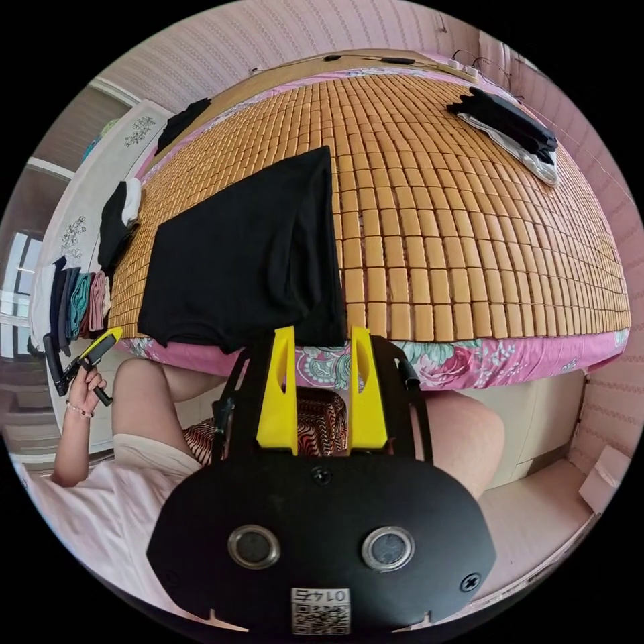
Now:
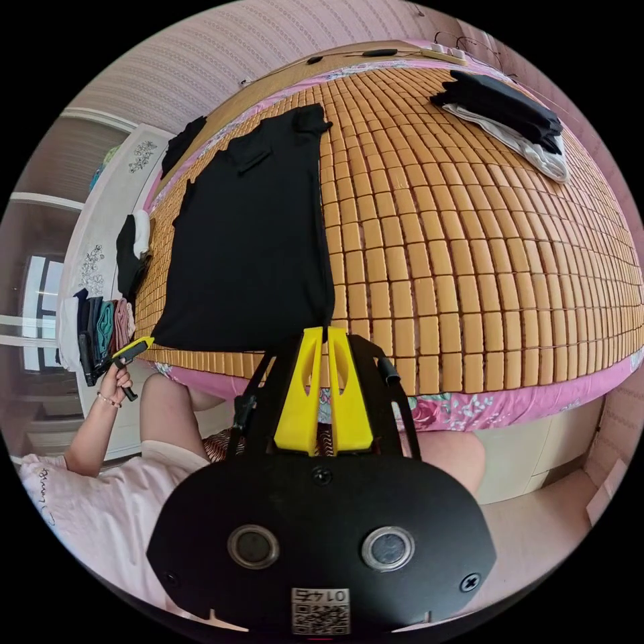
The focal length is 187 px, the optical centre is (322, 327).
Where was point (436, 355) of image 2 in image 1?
[467, 303]
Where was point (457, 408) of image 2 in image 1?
[486, 355]
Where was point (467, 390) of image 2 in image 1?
[495, 336]
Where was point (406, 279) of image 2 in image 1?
[437, 237]
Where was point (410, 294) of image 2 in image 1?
[441, 249]
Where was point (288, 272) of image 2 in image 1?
[320, 221]
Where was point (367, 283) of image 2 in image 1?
[402, 237]
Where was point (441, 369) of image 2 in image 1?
[472, 316]
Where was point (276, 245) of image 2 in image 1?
[305, 197]
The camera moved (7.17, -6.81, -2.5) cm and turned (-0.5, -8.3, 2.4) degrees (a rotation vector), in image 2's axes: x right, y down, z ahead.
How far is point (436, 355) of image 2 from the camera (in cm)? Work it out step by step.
In image 1: (467, 303)
Lens distortion: too large to triangulate
Estimated depth ≈ 18.1 cm
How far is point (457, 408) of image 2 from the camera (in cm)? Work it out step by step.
In image 1: (486, 355)
Lens distortion: too large to triangulate
Estimated depth ≈ 17.0 cm
